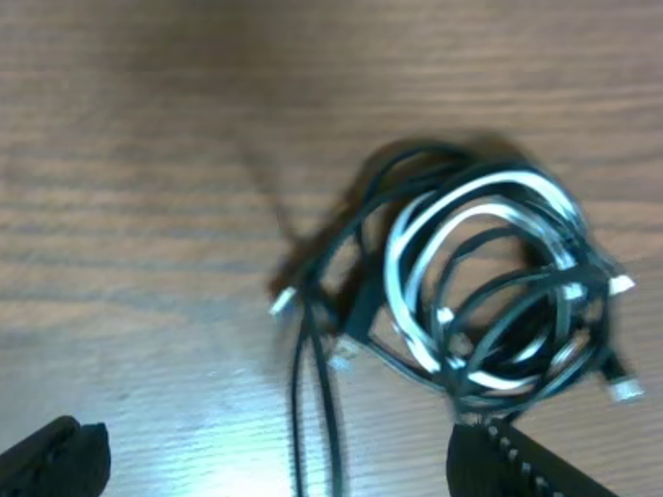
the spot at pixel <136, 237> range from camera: 221 millimetres
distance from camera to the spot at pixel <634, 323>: 280 millimetres
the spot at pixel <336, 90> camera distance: 242 millimetres
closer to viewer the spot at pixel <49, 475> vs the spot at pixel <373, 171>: the spot at pixel <49, 475>
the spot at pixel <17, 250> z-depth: 209 millimetres
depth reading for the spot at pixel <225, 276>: 231 millimetres
